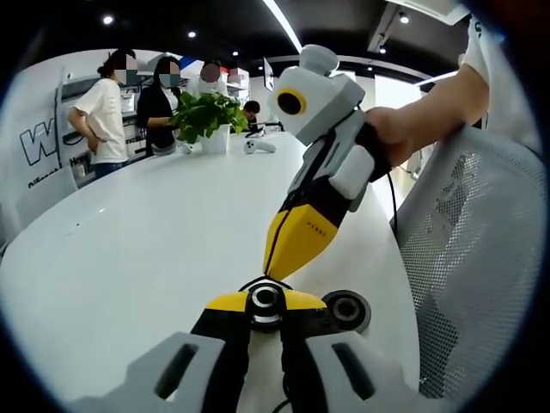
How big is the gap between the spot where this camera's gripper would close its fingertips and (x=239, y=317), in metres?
0.04

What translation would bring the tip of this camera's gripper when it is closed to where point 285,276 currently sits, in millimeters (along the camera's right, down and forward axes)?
(5, -18, -11)

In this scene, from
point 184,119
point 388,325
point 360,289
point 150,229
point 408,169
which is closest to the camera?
point 388,325

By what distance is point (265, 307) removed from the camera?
11.1cm

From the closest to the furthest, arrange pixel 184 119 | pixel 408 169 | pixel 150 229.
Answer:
pixel 150 229, pixel 184 119, pixel 408 169

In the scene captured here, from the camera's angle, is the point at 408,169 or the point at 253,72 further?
the point at 253,72

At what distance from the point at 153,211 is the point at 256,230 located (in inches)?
8.23

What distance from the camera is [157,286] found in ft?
0.47

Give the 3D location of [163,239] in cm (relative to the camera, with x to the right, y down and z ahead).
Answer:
(-14.6, 4.1, 21.4)

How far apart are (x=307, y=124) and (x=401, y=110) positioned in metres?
0.10

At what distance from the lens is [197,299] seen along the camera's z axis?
0.14m

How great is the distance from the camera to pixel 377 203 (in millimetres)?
294

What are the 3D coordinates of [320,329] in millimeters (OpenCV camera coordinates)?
(21, 51, 63)

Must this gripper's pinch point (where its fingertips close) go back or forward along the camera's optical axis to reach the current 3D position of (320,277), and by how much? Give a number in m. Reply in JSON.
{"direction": "forward", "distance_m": 0.044}

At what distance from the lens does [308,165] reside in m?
0.15

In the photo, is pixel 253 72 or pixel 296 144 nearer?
pixel 296 144

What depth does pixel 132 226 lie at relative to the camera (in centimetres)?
24.1

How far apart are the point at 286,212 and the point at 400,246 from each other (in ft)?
0.65

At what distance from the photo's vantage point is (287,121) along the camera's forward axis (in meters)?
0.16

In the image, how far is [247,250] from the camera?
198mm

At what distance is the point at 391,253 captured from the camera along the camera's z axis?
7.00 inches

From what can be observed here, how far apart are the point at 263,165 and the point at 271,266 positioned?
0.46 meters

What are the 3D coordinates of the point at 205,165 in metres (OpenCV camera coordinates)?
(-0.222, -0.149, 0.575)

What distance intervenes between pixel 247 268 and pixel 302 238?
9.4 cm

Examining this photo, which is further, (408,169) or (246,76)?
(246,76)

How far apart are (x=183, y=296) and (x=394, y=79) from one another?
672.3 centimetres

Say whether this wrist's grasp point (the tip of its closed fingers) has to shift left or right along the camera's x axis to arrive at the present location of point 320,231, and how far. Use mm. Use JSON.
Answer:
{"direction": "right", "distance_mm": 24}
